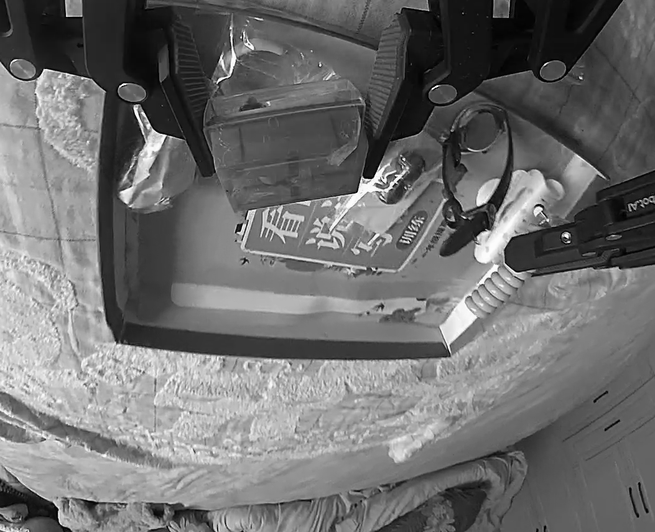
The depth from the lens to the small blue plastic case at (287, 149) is 10.2 centimeters.
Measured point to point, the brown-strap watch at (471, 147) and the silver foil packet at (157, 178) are 17.5 centimeters apart.
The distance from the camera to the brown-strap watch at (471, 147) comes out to 21.1 centimeters.
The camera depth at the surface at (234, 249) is 24.4 centimeters.
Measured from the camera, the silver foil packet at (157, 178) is 15.6 centimeters away.
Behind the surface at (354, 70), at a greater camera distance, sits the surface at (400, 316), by 17.7 centimeters.
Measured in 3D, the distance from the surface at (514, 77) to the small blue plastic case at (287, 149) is 17.1 centimeters.
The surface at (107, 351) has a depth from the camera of 30.5 centimeters.
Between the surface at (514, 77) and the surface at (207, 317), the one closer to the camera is the surface at (514, 77).
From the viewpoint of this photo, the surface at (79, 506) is 87.2 centimeters away.
